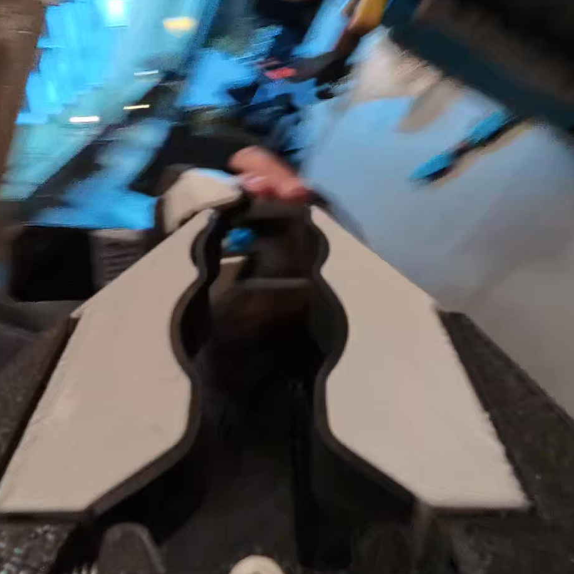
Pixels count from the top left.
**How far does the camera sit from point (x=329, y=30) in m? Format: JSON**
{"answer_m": 1.331}

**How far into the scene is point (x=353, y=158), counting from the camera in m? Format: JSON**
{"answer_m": 0.538}

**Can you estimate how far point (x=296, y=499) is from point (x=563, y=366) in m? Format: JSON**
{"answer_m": 0.150}

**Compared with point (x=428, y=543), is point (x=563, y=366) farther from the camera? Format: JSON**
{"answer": true}

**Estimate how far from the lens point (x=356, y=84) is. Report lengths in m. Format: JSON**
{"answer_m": 0.479}

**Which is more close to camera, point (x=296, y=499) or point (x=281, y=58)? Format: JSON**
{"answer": "point (x=296, y=499)"}

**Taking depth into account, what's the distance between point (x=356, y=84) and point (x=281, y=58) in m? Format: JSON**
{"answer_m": 4.496}

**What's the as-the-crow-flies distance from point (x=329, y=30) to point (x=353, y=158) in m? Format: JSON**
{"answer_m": 0.968}

